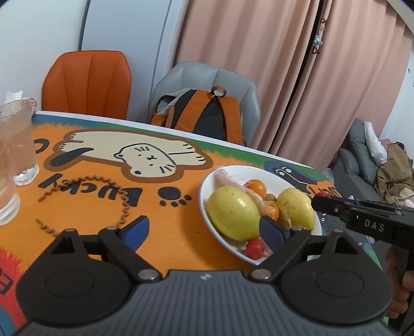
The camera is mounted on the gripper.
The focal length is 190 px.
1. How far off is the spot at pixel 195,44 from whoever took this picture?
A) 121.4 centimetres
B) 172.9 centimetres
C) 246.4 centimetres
A)
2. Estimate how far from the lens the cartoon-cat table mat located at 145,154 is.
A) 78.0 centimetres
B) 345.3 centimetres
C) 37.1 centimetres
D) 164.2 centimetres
C)
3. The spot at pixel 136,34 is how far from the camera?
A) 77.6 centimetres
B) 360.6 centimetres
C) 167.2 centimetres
A)
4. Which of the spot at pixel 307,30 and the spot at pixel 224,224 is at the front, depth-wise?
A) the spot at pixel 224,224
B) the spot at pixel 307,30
A)
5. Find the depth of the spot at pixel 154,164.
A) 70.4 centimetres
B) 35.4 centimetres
B)
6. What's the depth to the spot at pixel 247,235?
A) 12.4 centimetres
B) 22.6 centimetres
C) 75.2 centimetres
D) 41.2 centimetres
B)
